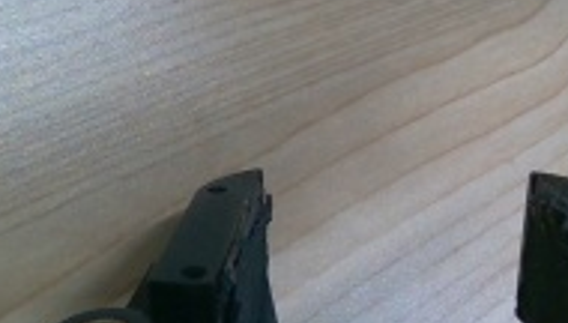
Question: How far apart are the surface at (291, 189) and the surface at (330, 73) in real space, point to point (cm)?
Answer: About 2.4 cm.

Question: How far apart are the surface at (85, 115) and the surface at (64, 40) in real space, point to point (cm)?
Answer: About 1.2 cm.

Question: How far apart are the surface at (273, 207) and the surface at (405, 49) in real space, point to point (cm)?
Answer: About 4.3 cm.

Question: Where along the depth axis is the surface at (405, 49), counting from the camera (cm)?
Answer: About 13.2 cm.

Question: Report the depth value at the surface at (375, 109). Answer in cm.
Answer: About 12.8 cm.

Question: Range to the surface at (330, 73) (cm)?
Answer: About 12.5 cm.

